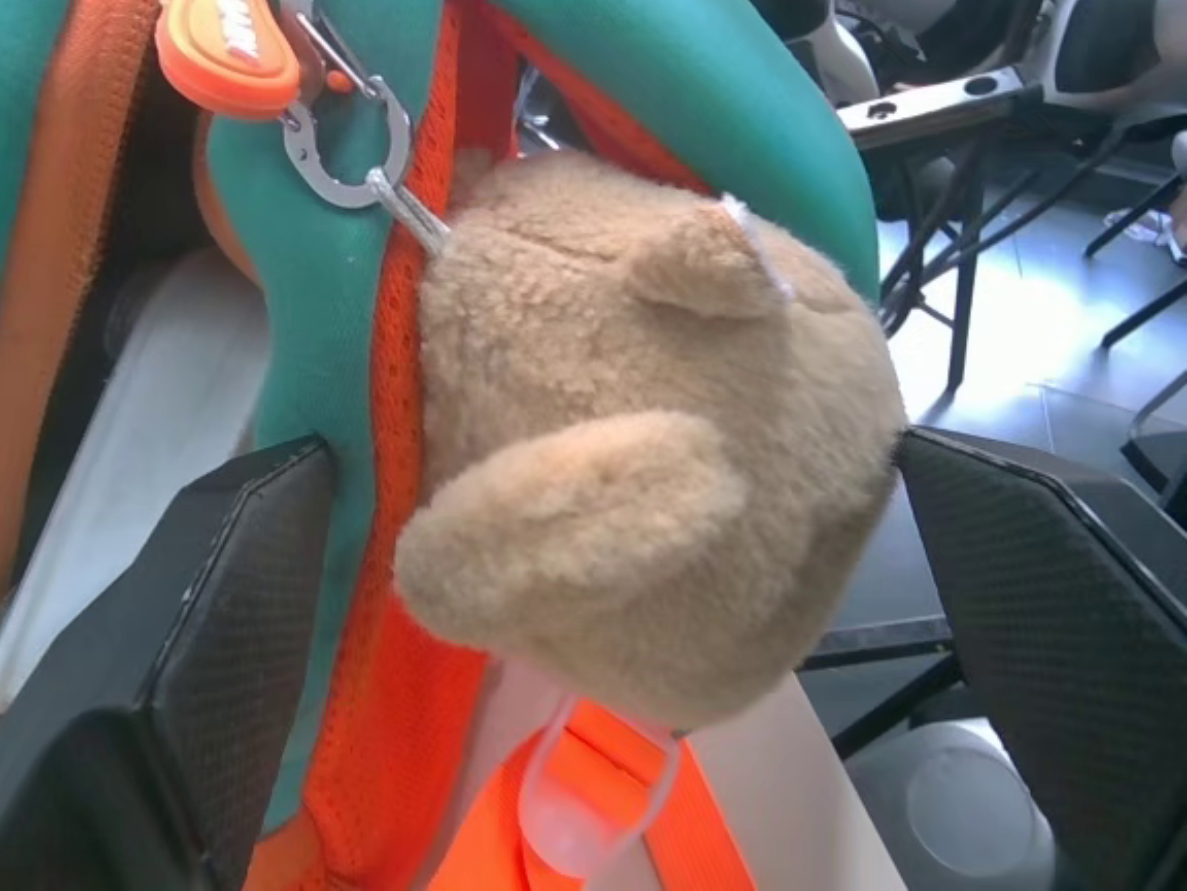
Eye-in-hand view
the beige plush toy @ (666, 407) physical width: 5.6 centimeters
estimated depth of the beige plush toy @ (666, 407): 8.6 centimeters
